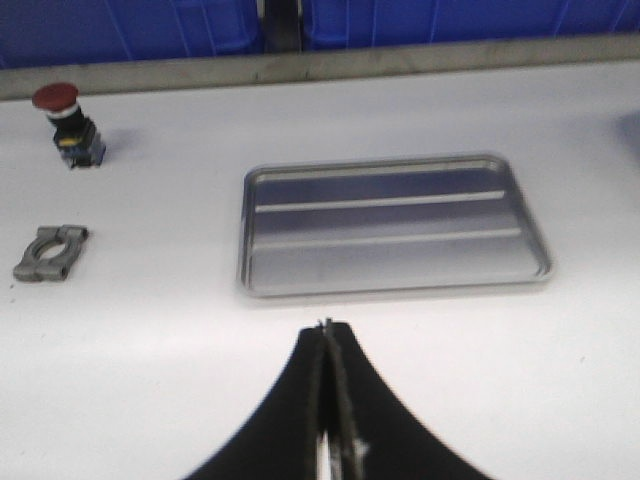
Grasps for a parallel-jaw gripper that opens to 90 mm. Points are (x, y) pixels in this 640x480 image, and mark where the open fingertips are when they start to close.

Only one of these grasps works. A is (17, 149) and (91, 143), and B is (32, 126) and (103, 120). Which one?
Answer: B

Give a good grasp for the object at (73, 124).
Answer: [[34, 134], [101, 111]]

